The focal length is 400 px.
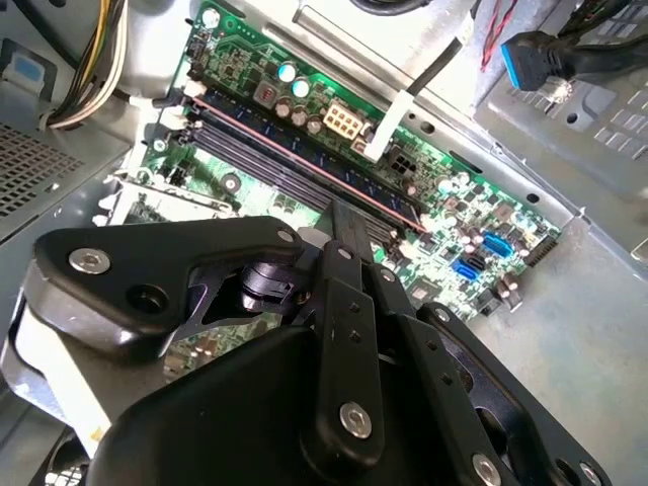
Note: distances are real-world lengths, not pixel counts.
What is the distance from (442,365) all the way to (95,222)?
0.205 metres

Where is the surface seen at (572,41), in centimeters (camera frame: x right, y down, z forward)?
(9.5, -7.7, 15.1)

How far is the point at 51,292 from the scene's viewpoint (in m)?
0.064

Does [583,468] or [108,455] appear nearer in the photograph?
[108,455]

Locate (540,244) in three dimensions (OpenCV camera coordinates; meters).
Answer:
(0.139, 0.001, 0.254)

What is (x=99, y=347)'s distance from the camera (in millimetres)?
65

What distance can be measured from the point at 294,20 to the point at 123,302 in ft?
0.602

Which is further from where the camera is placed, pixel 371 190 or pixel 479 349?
pixel 371 190

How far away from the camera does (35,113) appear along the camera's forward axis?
208 millimetres

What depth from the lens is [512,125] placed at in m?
0.186

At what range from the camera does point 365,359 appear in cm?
7.7

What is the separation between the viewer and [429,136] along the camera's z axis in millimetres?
230

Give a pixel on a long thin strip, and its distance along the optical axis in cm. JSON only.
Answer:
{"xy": [274, 140], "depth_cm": 19.6}

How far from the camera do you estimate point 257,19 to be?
199mm

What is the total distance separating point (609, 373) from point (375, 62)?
19.7cm

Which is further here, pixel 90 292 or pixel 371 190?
pixel 371 190

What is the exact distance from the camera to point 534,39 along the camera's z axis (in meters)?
0.158

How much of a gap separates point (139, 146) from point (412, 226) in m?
0.168
